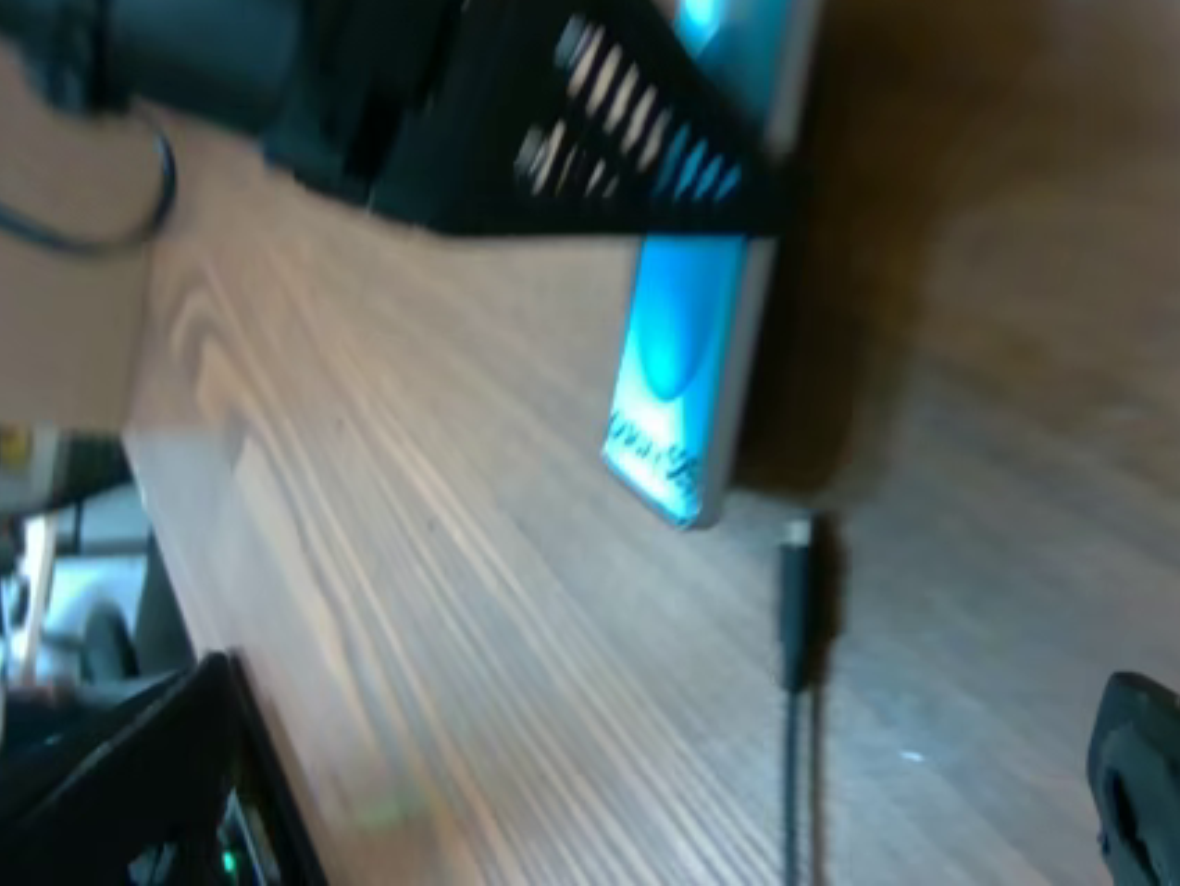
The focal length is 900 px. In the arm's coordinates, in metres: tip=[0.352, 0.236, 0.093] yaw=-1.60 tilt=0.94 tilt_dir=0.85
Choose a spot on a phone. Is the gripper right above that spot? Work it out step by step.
Phone: pixel (698, 362)
Going straight down, the gripper lands at: (1081, 618)
Gap right in the image ≈ -0.072 m
Gap up in the image ≈ 0.052 m
Image right, in the arm's axes = (cos(yaw), sin(yaw)) = (cos(-1.60), sin(-1.60)) = (-0.029, -1.000)
Image up, in the arm's axes = (-sin(yaw), cos(yaw)) = (1.000, -0.029)
Move = gap right × image right + gap up × image up = -0.072 × (-0.029, -1.000) + 0.052 × (1.000, -0.029) = (0.054, 0.070) m
Goal = tip + move = (0.352, 0.236) + (0.054, 0.070) = (0.406, 0.306) m
Distance to move = √(0.054² + 0.070²) = 0.088 m
Lined up (within 0.02 m)? 0.088 ≥ 0.02, so no
